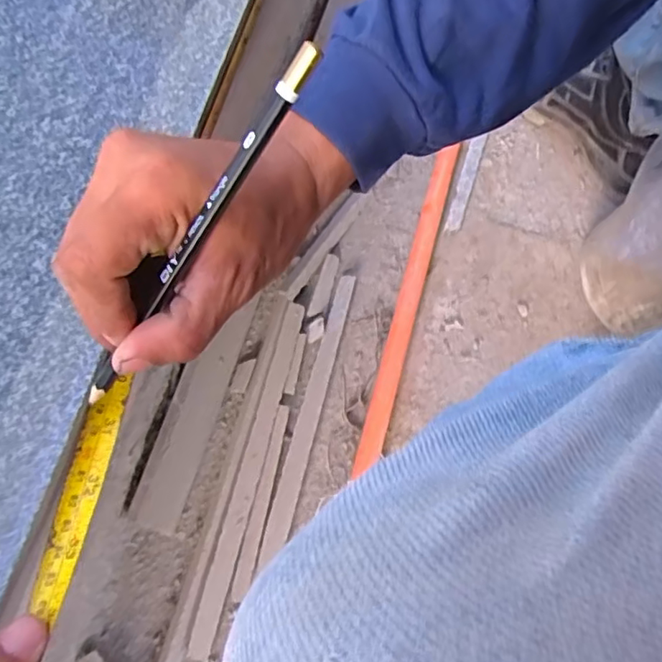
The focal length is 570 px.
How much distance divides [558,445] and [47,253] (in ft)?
0.80

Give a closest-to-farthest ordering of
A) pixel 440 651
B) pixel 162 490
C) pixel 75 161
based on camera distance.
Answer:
pixel 440 651 → pixel 75 161 → pixel 162 490

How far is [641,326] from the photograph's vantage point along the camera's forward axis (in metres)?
0.53

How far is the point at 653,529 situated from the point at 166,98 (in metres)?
0.29

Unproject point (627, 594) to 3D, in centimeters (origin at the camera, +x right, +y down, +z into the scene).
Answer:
(4.3, 3.8, 8.3)

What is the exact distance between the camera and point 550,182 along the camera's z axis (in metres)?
0.61

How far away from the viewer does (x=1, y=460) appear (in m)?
0.23

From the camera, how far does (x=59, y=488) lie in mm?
235

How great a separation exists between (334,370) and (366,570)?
0.45 metres

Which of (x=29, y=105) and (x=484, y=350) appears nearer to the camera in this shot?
(x=29, y=105)

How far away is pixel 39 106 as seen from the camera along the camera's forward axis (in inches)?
11.48

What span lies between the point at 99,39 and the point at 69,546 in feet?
0.84

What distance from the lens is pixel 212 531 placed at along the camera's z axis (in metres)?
0.47

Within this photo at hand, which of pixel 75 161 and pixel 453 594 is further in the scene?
pixel 75 161

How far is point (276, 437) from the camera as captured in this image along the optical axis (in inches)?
19.75

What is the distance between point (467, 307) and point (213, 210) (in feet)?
1.33

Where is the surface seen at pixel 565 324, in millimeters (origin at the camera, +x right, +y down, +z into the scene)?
(234, -7, 569)

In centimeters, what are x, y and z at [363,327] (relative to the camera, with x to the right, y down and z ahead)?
(3.1, -0.3, 55.0)

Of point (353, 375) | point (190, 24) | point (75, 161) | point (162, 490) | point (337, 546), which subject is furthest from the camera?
point (353, 375)

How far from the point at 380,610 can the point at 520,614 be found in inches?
0.77

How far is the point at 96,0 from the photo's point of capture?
12.41 inches

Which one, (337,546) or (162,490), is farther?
(162,490)

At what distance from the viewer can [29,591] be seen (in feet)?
0.72
